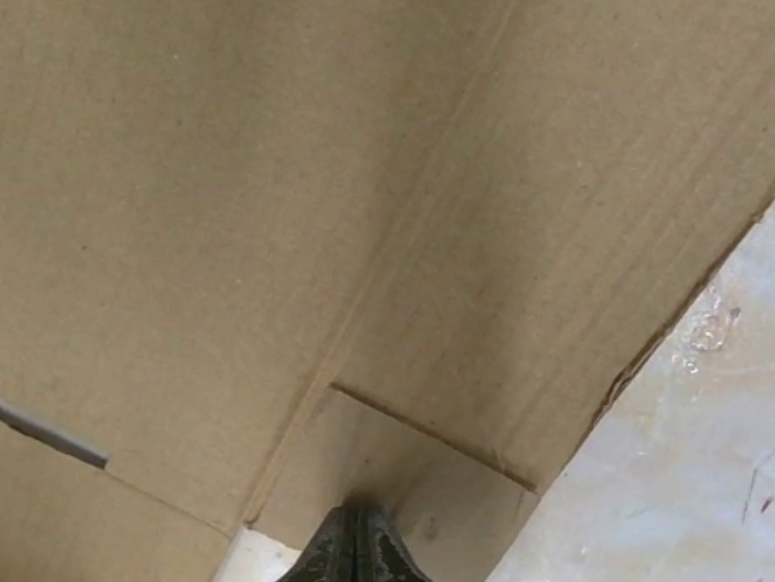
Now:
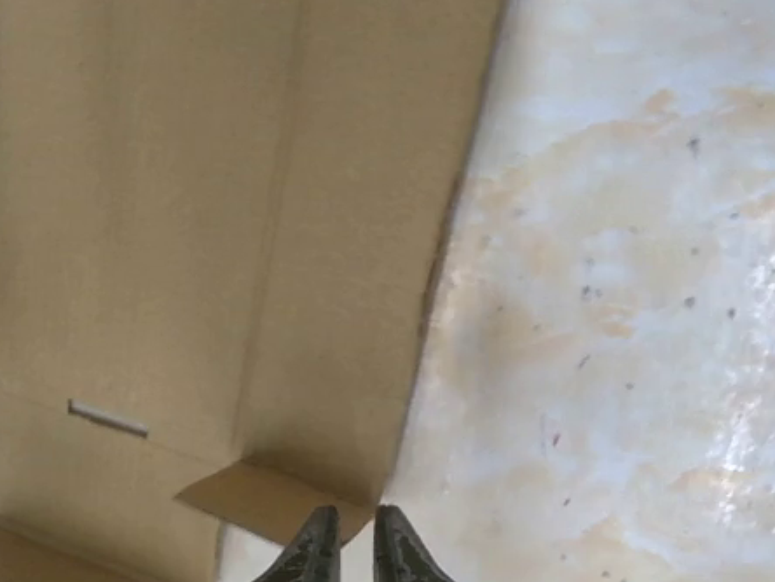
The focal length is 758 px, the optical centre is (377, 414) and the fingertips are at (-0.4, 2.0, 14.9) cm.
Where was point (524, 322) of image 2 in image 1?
[768, 336]
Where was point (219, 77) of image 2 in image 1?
out of view
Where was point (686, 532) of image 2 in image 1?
out of view
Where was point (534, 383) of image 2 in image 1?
[758, 426]
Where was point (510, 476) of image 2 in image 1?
[682, 546]
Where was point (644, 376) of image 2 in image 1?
out of view
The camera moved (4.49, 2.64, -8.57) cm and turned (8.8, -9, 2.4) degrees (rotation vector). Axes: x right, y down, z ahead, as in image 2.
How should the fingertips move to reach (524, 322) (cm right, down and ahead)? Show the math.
Match in image 1: (768, 336)
Lens distortion: small
With the camera's turn undone = (768, 336) rotated by (-8.8, 9, -2.4) degrees = (929, 430)
Disparity in x = 929 - 524 = 405 px
Pixels from centre = 929 - 377 = 552 px
Depth = (focal length × move right - pixels from centre × move ahead) / disparity = (758 × 4.49 - 552 × (-8.57)) / 405 = (3403.42 - (-4730.64)) / 405 = 8134.06 / 405 = 20.1 cm
Right of the camera = (x - centre x) × depth / focal length = (524 - 377) × 20.1 / 758 = 3.9 cm
Down from the camera = (y - centre y) × depth / focal length = (322 - 414) × 20.1 / 758 = -2.4 cm
Offset = (right, down, depth) - fingertips = (3.9, -2.4, 20.1) - (-0.4, 2.0, 14.9) = (4.3, -4.4, 5.2) cm
Between the fingers? no
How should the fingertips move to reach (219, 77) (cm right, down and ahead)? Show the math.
Match in image 1: out of view, so can't triangulate
Depth by eye ≈ 19.9 cm
Right of the camera = (x - centre x) × depth / focal length = (219 - 377) × 19.9 / 758 = -4.1 cm
Down from the camera = (y - centre y) × depth / focal length = (77 - 414) × 19.9 / 758 = -8.8 cm
Offset = (right, down, depth) - fingertips = (-4.1, -8.8, 19.9) - (-0.4, 2.0, 14.9) = (-3.7, -10.8, 5.0) cm
Between the fingers? no
